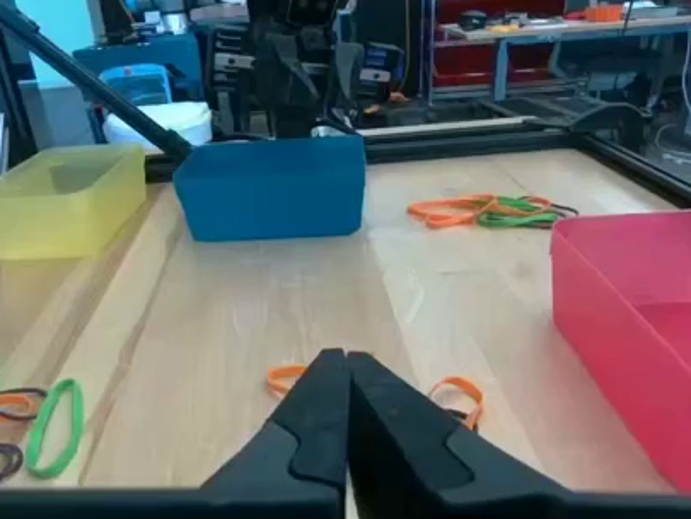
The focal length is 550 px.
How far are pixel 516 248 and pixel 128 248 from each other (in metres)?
0.362

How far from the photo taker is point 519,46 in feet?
10.956

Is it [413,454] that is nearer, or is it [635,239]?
[413,454]

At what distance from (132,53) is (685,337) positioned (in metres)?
2.431

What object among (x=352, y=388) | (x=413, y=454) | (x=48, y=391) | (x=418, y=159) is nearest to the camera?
(x=413, y=454)

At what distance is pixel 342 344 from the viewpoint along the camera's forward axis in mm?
378

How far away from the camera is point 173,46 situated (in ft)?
7.550

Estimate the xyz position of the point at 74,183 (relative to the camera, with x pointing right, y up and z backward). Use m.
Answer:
(-0.330, 0.093, -0.649)

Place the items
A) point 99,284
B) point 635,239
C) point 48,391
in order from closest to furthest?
1. point 48,391
2. point 635,239
3. point 99,284

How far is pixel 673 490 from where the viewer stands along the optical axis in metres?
0.266

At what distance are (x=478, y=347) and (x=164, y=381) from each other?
8.10 inches

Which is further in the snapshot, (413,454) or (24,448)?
(24,448)

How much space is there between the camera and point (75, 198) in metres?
0.491

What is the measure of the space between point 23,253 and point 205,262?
0.189 meters

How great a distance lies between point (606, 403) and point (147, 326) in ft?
1.007

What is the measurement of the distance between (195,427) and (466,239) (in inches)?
12.11

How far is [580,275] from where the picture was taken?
33.3 cm

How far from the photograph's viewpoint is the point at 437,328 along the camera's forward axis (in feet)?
1.283

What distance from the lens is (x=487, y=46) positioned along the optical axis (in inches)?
132.18

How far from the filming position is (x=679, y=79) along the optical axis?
3506 millimetres

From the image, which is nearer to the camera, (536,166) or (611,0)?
(536,166)

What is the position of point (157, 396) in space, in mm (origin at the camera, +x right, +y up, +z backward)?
(-117, -86, -333)

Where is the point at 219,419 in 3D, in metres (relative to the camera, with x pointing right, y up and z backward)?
(-0.074, -0.093, -0.315)
